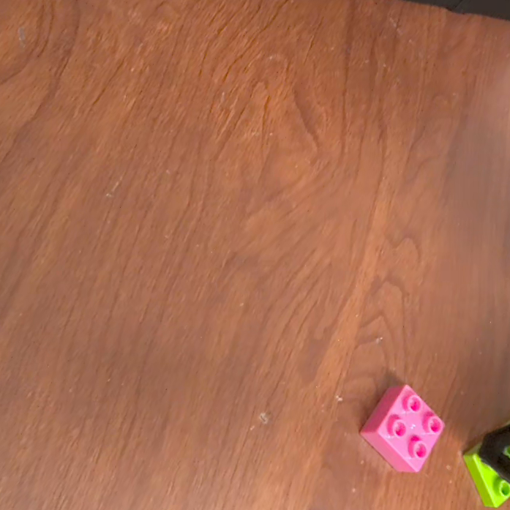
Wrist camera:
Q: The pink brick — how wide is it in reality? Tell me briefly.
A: Around 37 mm across.
